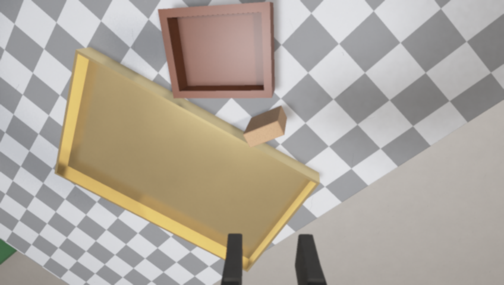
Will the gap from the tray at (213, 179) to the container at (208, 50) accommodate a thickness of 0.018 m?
no

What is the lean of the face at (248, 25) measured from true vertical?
90°

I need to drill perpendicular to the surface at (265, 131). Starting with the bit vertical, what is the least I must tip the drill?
0°

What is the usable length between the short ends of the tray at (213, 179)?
0.314 m

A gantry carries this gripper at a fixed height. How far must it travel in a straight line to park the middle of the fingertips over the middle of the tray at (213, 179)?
0.171 m

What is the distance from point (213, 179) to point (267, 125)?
0.140 m

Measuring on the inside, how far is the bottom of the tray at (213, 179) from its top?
0.020 m

